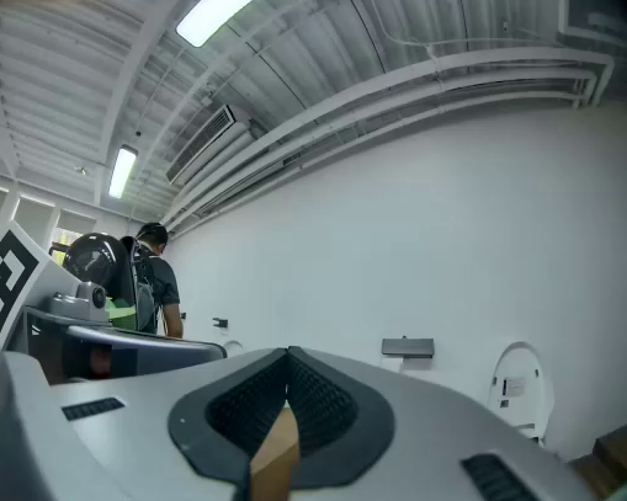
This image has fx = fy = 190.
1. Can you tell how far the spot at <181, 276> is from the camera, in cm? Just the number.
274.5
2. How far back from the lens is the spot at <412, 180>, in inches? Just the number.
47.4
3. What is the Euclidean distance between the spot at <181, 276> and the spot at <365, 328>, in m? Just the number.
3.084
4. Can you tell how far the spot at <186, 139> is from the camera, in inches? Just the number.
63.0
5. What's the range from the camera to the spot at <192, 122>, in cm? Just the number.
142.1
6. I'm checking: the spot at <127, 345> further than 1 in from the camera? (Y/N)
Y
